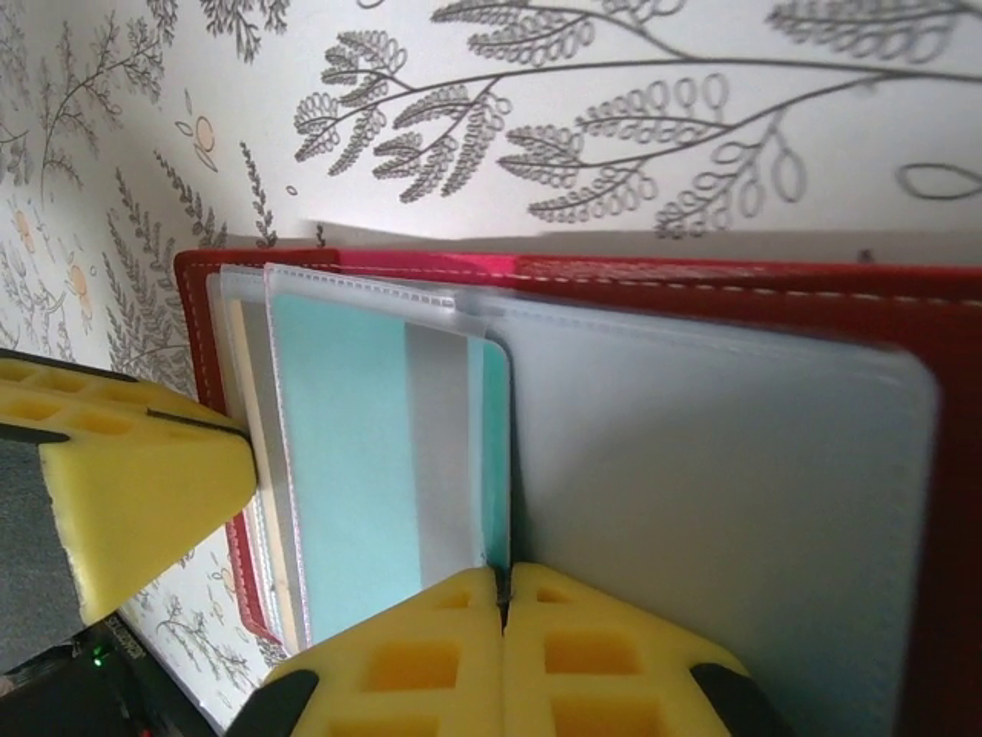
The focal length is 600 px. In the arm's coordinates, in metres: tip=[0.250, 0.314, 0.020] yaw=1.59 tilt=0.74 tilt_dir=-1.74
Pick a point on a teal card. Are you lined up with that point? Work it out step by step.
Teal card: pixel (346, 446)
Going straight down, the gripper lands at: (536, 570)
Gap right in the picture ≈ -0.037 m
Gap up in the picture ≈ 0.016 m
Picture right, in the arm's axes = (cos(yaw), sin(yaw)) = (cos(1.59), sin(1.59)) = (-0.019, 1.000)
Picture up, in the arm's axes = (-sin(yaw), cos(yaw)) = (-1.000, -0.019)
Move = gap right × picture right + gap up × picture up = -0.037 × (-0.019, 1.000) + 0.016 × (-1.000, -0.019) = (-0.015, -0.037) m
Target = tip + move = (0.250, 0.314) + (-0.015, -0.037) = (0.235, 0.277) m
Distance to move = √((-0.015)² + (-0.037)²) = 0.040 m
Lined up (within 0.02 m)? 0.040 ≥ 0.02, so no
